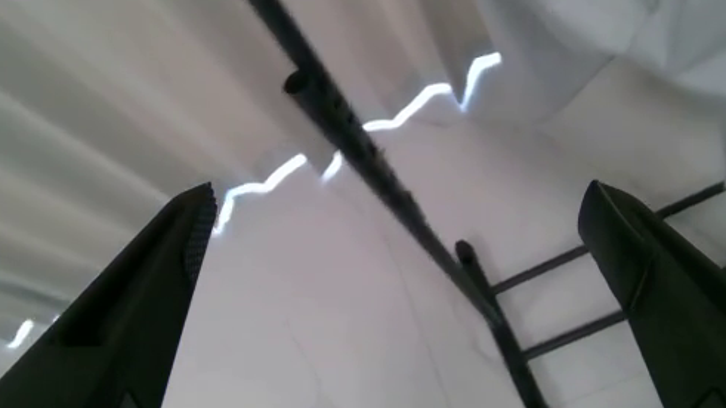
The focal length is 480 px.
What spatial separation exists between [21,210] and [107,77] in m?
0.47

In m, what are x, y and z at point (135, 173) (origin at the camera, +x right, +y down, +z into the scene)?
(-0.581, -0.077, 1.221)

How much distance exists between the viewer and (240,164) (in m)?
1.30

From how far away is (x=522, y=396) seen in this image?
33.61 inches

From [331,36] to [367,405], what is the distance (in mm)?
814

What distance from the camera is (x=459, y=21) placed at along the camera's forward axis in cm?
111.5

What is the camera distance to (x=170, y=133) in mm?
1165

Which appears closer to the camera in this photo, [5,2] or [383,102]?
[5,2]

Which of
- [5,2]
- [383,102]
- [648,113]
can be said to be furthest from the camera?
[383,102]

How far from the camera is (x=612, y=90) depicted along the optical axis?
3.650 ft

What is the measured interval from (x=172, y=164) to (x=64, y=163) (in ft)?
0.80

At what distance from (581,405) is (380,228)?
57.7cm

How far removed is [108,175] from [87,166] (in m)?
0.05

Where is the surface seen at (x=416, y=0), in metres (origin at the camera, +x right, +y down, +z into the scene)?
(0.115, -0.436, 1.035)

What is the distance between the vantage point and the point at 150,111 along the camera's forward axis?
3.616 feet

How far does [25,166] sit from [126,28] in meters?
0.44

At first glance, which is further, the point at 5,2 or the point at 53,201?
the point at 53,201

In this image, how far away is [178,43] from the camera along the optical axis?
99.8 cm

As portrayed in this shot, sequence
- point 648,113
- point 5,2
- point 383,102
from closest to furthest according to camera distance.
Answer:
point 5,2
point 648,113
point 383,102

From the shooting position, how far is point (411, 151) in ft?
4.18

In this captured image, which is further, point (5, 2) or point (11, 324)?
point (11, 324)

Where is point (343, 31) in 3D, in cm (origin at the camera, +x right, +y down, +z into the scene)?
(-4.3, -39.2, 109.8)

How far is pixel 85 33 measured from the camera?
3.042ft
